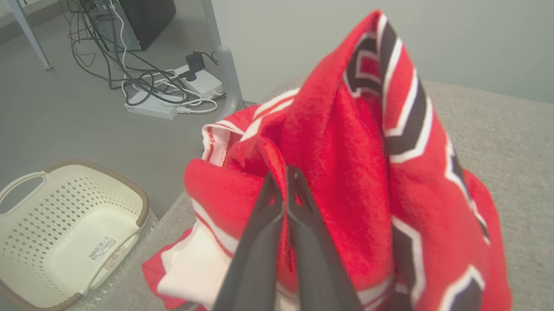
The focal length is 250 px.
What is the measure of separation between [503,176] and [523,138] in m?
0.07

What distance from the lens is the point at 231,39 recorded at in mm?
610

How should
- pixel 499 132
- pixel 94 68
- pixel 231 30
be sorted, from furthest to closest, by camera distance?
1. pixel 94 68
2. pixel 231 30
3. pixel 499 132

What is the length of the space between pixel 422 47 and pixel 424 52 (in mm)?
12

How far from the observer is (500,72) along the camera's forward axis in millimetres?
433

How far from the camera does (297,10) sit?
0.51 metres

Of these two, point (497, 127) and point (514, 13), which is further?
point (514, 13)

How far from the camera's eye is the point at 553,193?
16.6 cm

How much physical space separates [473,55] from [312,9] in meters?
0.31

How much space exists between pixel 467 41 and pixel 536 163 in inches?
13.44

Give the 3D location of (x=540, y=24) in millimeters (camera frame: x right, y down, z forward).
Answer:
(425, -213, 364)

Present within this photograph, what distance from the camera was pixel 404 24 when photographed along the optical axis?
1.465 feet

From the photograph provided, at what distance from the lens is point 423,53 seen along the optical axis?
0.47 metres

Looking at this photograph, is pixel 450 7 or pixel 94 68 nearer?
pixel 450 7

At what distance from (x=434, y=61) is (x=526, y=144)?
0.32m

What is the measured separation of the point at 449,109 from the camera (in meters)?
0.25

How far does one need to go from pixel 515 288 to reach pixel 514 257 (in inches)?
0.79

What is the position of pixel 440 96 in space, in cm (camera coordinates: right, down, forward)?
(18.3, -6.6, 27.1)

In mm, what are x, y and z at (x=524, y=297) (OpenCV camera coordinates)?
(136, 79, 125)

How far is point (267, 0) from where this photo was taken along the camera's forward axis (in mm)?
517

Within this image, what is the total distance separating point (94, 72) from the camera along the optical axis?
1168 mm

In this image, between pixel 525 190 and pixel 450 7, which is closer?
pixel 525 190

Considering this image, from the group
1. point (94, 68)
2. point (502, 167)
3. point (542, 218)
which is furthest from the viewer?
point (94, 68)
